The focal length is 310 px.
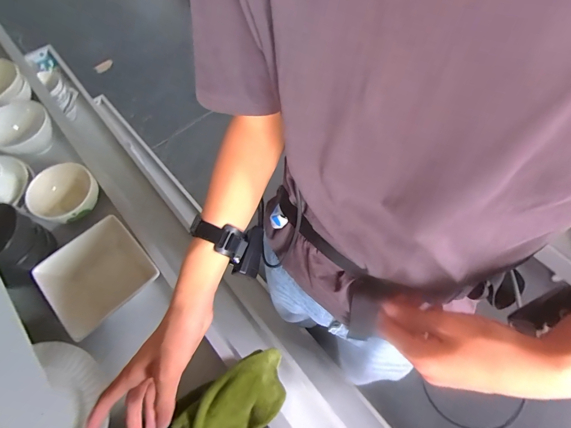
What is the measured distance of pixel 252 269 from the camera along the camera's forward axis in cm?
41.2

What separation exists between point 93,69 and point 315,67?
2.185 metres

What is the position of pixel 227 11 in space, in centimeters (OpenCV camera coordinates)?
(-5.1, -17.6, 26.8)

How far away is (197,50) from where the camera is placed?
31.5 centimetres

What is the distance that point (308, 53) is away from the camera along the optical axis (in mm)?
219

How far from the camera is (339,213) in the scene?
320 millimetres

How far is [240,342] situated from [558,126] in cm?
76.2

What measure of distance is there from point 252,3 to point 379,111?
12.5cm

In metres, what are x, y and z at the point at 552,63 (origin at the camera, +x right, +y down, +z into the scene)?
(0.128, -0.072, 0.148)

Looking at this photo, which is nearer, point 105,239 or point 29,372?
point 29,372

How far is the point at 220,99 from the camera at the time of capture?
0.353 metres

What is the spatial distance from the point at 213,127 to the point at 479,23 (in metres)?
1.924

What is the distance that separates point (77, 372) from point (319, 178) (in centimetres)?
42.0

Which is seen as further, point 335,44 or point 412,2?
point 335,44

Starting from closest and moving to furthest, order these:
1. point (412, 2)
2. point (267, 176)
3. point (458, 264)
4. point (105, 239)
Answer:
point (412, 2), point (458, 264), point (267, 176), point (105, 239)

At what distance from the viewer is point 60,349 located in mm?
425

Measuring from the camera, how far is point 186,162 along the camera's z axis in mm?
1814

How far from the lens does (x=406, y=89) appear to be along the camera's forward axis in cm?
19.5

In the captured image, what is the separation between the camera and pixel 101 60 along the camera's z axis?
201.5 centimetres

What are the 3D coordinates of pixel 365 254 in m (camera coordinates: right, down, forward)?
(0.085, 0.043, 0.328)

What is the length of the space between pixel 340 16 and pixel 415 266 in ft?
0.742

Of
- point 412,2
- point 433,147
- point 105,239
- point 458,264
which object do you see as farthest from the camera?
point 105,239

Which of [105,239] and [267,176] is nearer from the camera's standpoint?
[267,176]
